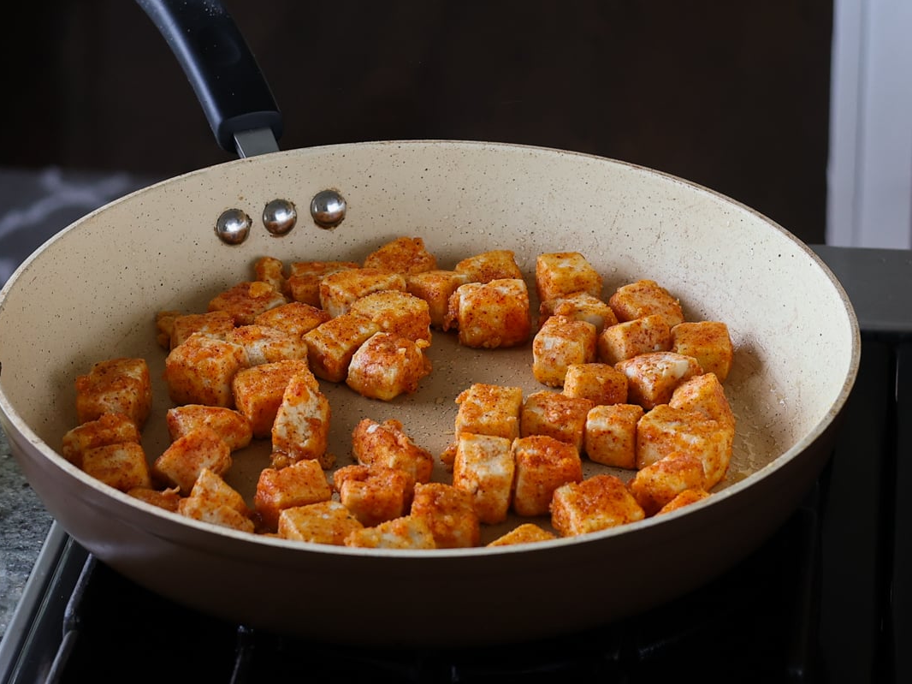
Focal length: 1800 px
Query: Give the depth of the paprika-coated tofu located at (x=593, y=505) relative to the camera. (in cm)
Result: 59.8 cm.
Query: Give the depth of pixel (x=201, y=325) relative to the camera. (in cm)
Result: 71.2 cm.
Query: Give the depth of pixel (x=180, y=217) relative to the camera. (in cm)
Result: 73.8 cm.
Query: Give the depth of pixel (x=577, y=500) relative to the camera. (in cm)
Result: 60.2 cm.
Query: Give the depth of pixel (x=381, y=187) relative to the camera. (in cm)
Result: 76.8 cm.
